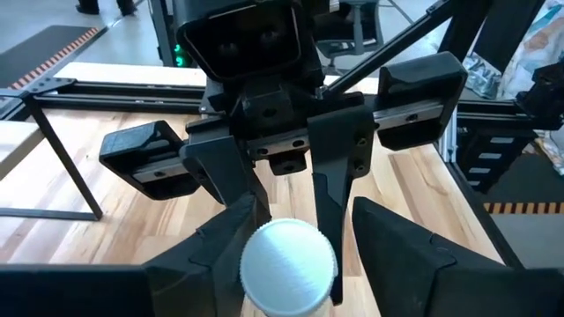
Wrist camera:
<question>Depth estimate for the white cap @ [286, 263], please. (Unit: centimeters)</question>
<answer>roughly 7.9 centimeters</answer>
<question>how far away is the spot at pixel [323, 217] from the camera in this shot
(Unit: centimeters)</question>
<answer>roughly 12.9 centimeters</answer>
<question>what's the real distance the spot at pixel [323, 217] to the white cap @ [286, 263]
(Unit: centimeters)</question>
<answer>roughly 5.3 centimeters</answer>
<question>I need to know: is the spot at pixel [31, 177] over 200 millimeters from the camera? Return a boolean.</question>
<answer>true</answer>
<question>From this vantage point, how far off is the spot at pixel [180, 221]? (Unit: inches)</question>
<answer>roughly 14.3 inches</answer>
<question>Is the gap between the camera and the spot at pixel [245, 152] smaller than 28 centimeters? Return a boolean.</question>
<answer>true</answer>
